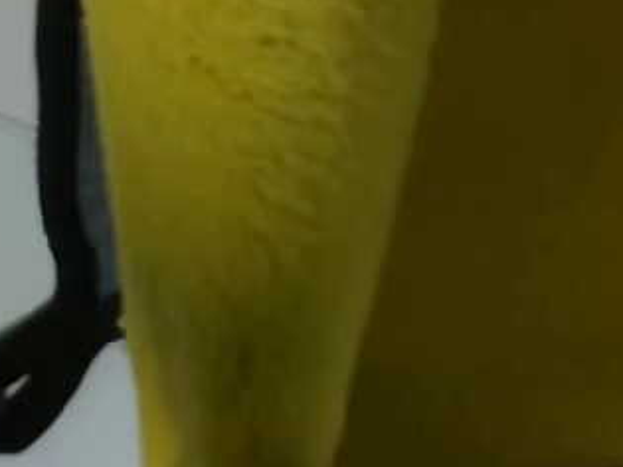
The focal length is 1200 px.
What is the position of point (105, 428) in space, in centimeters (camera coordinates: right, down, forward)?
(-4.0, 3.8, 23.1)

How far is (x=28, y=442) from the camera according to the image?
240 millimetres

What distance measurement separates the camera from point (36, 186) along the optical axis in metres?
0.229

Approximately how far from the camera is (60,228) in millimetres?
228

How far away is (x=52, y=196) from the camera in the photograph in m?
0.228

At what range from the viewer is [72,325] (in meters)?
0.231

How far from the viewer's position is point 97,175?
22.2cm

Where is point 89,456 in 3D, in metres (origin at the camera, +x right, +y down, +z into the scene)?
(-0.044, 0.044, 0.234)

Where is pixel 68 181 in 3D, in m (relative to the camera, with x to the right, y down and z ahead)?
(-0.046, -0.010, 0.226)

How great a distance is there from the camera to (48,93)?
0.736ft

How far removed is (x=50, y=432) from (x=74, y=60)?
0.244 feet

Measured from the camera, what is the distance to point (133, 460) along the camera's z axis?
22.9 cm

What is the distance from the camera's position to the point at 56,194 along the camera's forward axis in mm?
227
